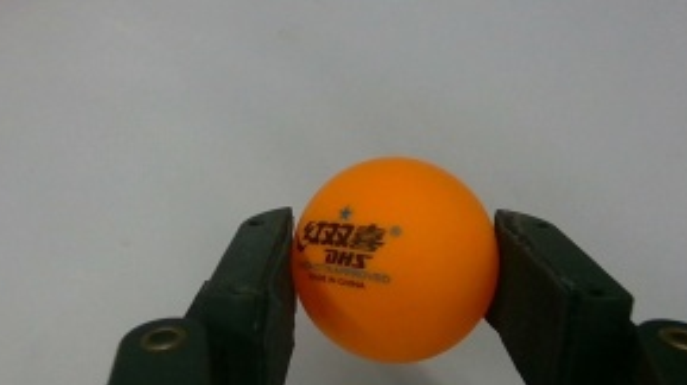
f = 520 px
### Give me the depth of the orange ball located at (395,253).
Approx. 7.9 centimeters.

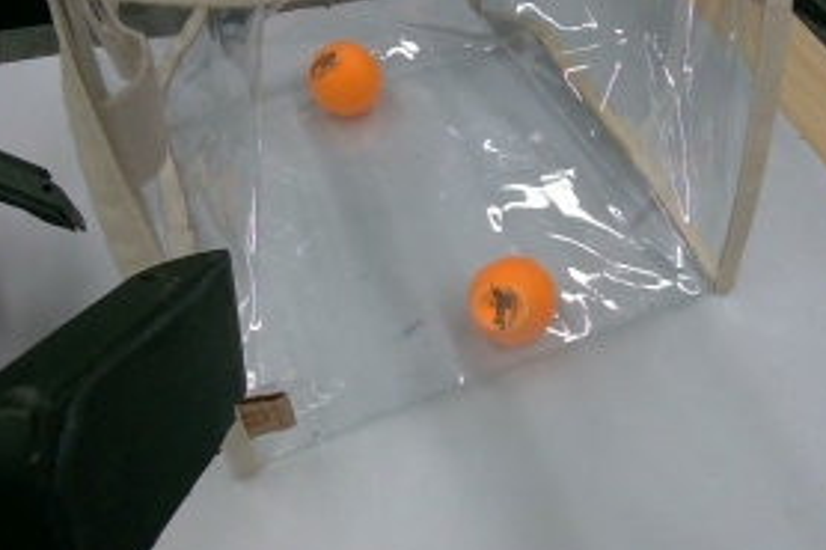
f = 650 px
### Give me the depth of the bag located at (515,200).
Approx. 35.3 centimeters.

